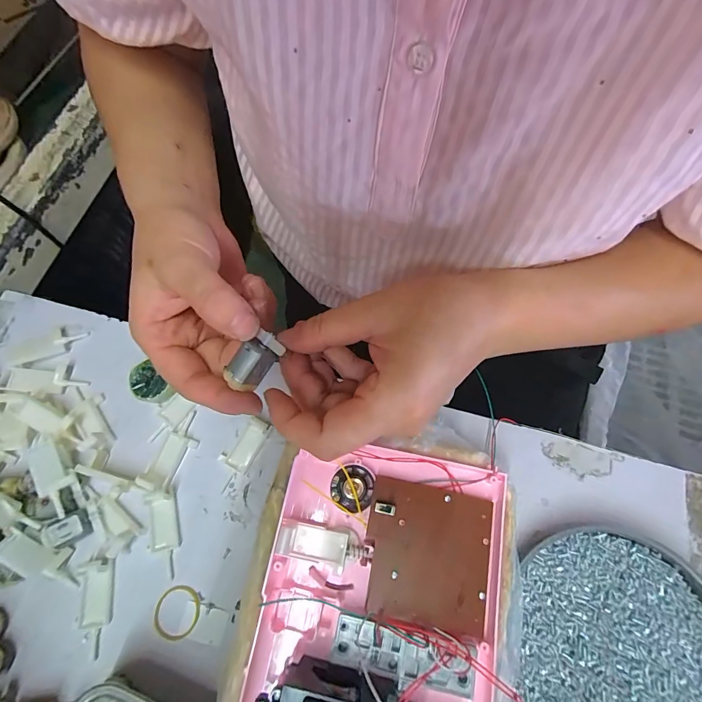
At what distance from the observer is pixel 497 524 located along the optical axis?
0.738 feet

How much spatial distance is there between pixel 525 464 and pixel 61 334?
1.276 ft

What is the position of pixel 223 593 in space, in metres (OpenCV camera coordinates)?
(-0.086, 0.163, 0.251)

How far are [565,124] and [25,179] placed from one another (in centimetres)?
46.8

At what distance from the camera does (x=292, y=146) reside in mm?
196

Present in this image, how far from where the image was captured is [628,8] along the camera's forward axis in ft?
0.453

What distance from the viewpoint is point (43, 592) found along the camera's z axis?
0.832ft

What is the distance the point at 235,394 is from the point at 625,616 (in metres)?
0.263

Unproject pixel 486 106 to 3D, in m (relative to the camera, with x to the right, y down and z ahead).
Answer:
(0.062, -0.112, 0.171)

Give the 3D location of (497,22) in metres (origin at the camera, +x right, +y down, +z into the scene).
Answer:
(0.059, -0.132, 0.150)

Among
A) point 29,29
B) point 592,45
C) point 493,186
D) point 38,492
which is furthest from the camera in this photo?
point 29,29

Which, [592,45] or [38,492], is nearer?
[592,45]

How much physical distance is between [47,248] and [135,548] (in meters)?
0.309

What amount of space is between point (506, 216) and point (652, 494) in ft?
0.737

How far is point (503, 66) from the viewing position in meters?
0.160

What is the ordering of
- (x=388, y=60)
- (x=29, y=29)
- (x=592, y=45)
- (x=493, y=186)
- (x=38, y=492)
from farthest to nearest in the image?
1. (x=29, y=29)
2. (x=38, y=492)
3. (x=493, y=186)
4. (x=388, y=60)
5. (x=592, y=45)

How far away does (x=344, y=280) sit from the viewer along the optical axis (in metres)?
0.286

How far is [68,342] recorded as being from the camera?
313 mm

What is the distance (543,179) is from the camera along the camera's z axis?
183 mm

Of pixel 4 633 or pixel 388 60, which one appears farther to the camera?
pixel 4 633

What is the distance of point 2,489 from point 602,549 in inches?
16.08

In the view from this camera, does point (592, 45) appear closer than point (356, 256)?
Yes

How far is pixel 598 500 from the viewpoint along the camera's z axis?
0.859 ft
